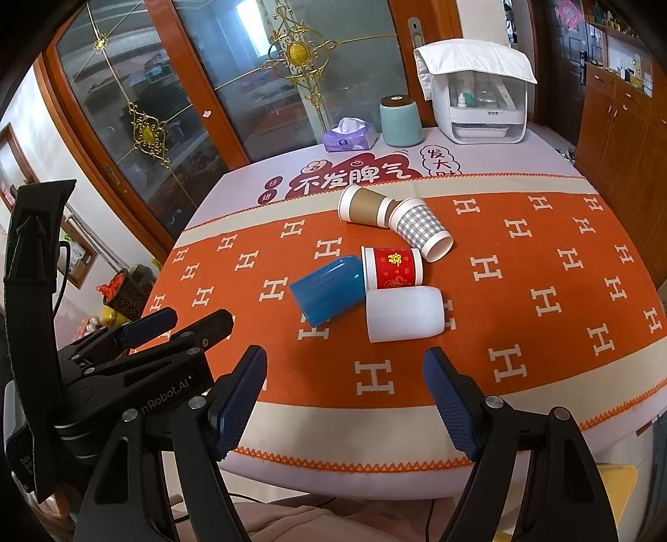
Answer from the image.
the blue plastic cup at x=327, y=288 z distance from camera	34.1 cm
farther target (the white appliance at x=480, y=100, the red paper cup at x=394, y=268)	the white appliance
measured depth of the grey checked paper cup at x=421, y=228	35.3 cm
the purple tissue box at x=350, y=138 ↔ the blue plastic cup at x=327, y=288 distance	51.0 cm
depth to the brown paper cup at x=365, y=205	42.1 cm
